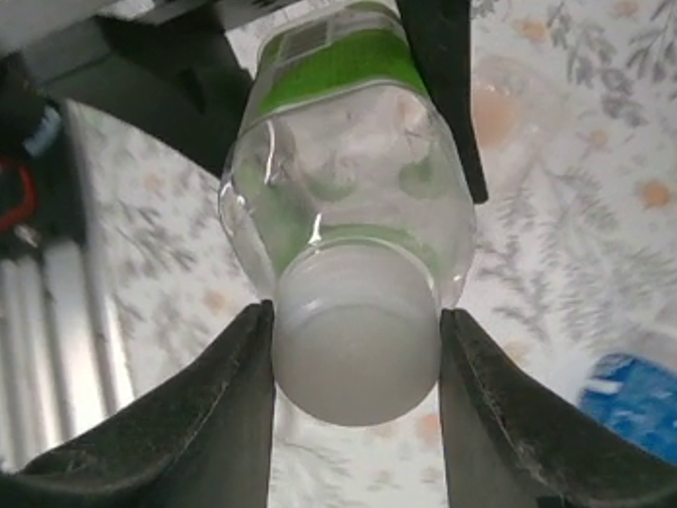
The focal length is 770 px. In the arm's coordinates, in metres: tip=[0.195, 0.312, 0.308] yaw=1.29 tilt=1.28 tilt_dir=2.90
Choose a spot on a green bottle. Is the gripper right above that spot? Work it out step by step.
Green bottle: at (343, 160)
Where the gripper would land: (360, 323)
Error right in the picture ~ -0.005 m
Error up in the picture ~ 0.040 m
Picture right, in the arm's axes = (cos(yaw), sin(yaw)) = (cos(1.29), sin(1.29)) = (0.277, 0.961)
Picture up, in the arm's axes = (-sin(yaw), cos(yaw)) = (-0.961, 0.277)
Move = error right * picture right + error up * picture up = -0.005 * (0.277, 0.961) + 0.040 * (-0.961, 0.277) = (-0.040, 0.006) m
New position = tip + move = (0.195, 0.312) + (-0.040, 0.006) = (0.155, 0.318) m
Distance to move = sqrt((-0.040)**2 + 0.006**2) = 0.040 m
Lined up (within 0.02 m)? 0.040 >= 0.02, so no
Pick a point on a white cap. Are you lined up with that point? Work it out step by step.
White cap: at (356, 361)
Where the gripper would land: (360, 323)
Error right in the picture ~ -0.001 m
Error up in the picture ~ -0.009 m
Picture right, in the arm's axes = (cos(yaw), sin(yaw)) = (cos(1.29), sin(1.29)) = (0.277, 0.961)
Picture up, in the arm's axes = (-sin(yaw), cos(yaw)) = (-0.961, 0.277)
Move = error right * picture right + error up * picture up = -0.001 * (0.277, 0.961) + (-0.009) * (-0.961, 0.277) = (0.008, -0.003) m
New position = tip + move = (0.195, 0.312) + (0.008, -0.003) = (0.203, 0.309) m
Distance to move = sqrt(0.008**2 + (-0.003)**2) = 0.009 m
Lined up (within 0.02 m)? 0.009 < 0.02, so yes
